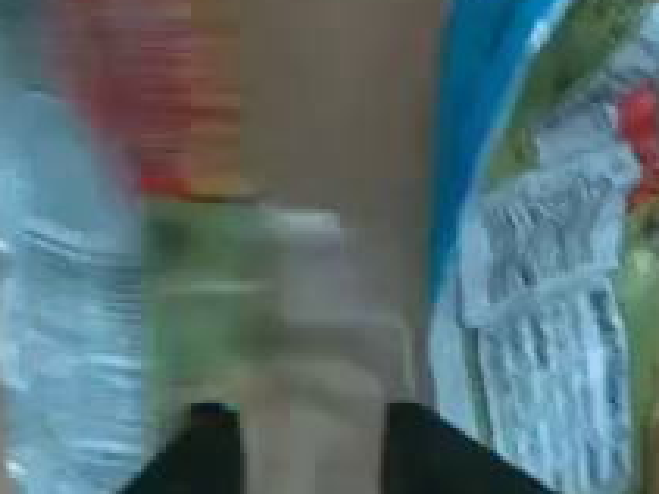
I'm trying to figure out if the surface at [594, 136] or the surface at [332, 423] is closer to the camera. Which?
The surface at [594, 136].
Is the surface at [513, 417] out past 6 cm from the camera? (yes/no)
Yes.
Camera-to-surface at [104, 282] range (centimetres)?
Around 12.8 cm.
Which is nearer to the camera, would you say: the surface at [529, 67] or the surface at [23, 332]?
The surface at [529, 67].
How far off is the surface at [170, 345] from whoever took this picture (centimetres)?
Around 13.2 cm.
